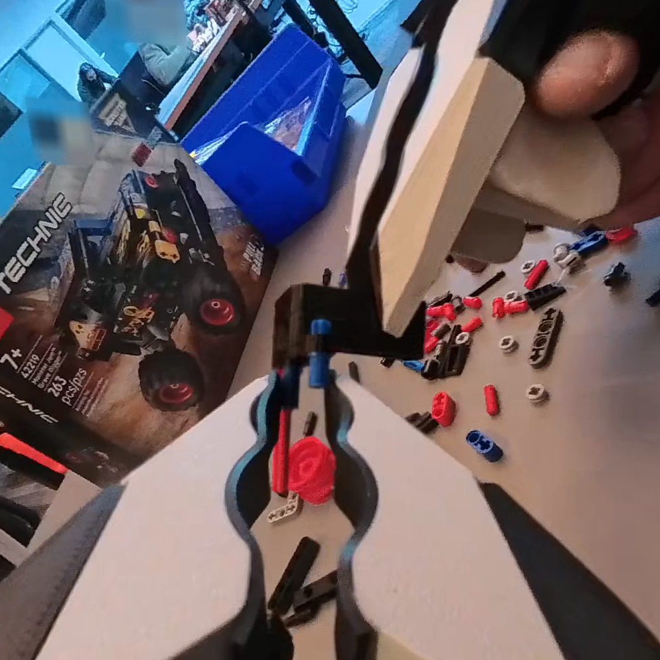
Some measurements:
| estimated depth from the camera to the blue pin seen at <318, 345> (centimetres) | 13.3 |
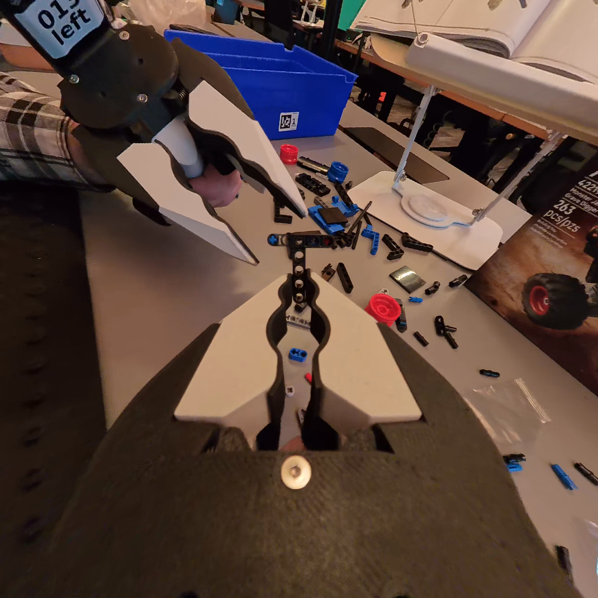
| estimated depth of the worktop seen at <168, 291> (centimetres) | 23.1 |
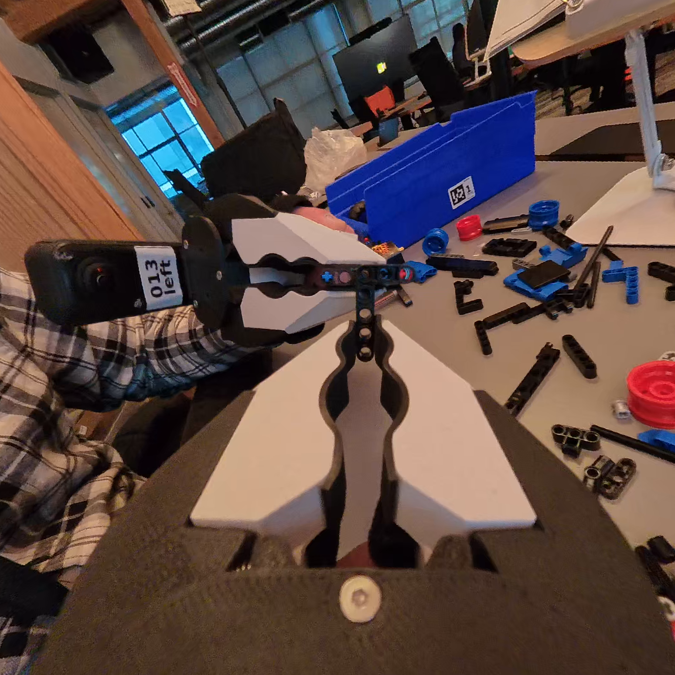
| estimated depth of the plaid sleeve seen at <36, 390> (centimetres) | 29.8 |
